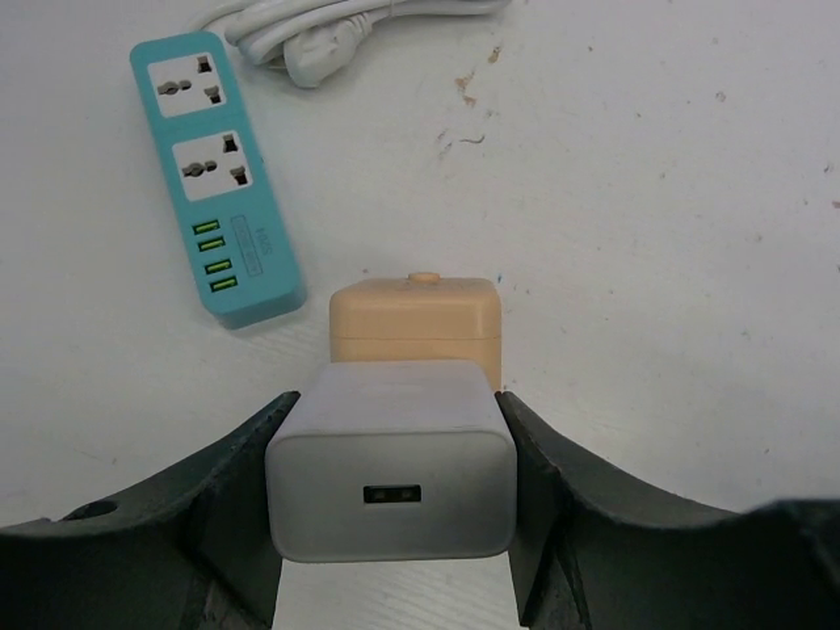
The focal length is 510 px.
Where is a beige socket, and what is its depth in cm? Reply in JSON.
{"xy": [421, 315], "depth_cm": 15.9}
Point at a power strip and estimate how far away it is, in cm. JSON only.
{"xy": [246, 269], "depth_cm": 25.0}
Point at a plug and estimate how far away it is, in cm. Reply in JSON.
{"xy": [319, 51], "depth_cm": 28.5}
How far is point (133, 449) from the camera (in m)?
0.252
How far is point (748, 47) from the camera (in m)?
0.368
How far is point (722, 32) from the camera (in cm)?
36.8
